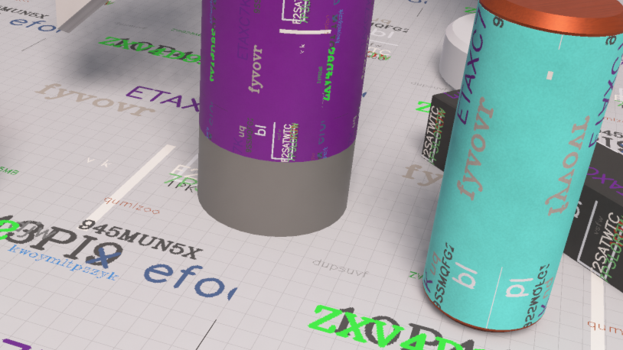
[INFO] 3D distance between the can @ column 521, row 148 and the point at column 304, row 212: 120 mm
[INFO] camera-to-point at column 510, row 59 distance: 269 mm
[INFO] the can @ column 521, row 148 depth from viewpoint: 280 mm
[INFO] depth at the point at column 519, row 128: 277 mm
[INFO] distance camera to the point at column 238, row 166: 356 mm
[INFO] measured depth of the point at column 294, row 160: 351 mm
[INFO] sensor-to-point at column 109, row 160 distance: 419 mm
